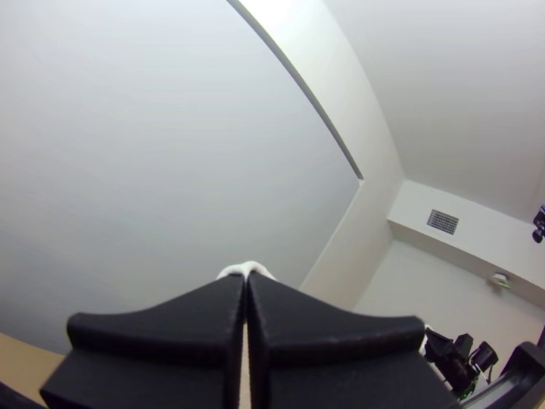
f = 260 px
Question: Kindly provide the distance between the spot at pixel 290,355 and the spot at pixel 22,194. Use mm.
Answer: Around 767 mm.

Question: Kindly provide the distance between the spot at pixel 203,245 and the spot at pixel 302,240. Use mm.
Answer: Around 499 mm.

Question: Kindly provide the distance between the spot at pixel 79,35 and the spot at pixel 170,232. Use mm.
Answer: Around 653 mm.

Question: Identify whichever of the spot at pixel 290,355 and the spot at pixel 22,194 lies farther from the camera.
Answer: The spot at pixel 22,194.

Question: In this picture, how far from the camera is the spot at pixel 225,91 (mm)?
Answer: Around 754 mm.

